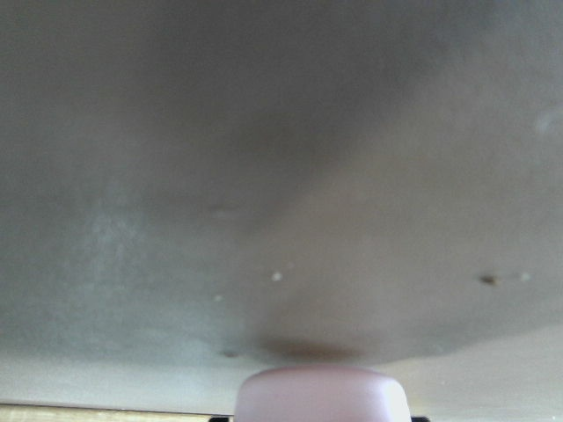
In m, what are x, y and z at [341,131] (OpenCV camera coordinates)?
(0.006, -0.008, 0.044)

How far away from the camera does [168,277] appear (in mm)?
80

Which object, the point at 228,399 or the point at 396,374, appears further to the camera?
the point at 228,399

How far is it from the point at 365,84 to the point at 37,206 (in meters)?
0.05

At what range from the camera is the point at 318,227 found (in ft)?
0.20

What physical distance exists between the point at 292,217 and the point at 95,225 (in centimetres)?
3.0

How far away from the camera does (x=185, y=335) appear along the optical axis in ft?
0.39

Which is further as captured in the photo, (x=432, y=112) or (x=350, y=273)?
(x=350, y=273)

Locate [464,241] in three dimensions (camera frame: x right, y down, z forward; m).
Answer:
(0.030, 0.005, 0.066)

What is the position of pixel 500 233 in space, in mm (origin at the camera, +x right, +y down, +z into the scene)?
(34, 4, 63)

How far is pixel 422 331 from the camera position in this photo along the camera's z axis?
0.11 meters

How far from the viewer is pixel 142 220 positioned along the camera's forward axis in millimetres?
61

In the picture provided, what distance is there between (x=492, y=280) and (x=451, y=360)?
3.23 inches

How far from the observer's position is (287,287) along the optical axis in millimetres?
85

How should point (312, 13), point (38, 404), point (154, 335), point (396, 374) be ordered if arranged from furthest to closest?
1. point (38, 404)
2. point (396, 374)
3. point (154, 335)
4. point (312, 13)

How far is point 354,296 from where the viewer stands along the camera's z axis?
0.09m

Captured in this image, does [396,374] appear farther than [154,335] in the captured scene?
Yes

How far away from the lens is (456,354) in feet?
0.46

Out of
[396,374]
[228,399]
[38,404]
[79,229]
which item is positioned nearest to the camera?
[79,229]

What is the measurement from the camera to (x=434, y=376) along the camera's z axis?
0.18 meters

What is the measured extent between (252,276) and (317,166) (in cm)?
3.7
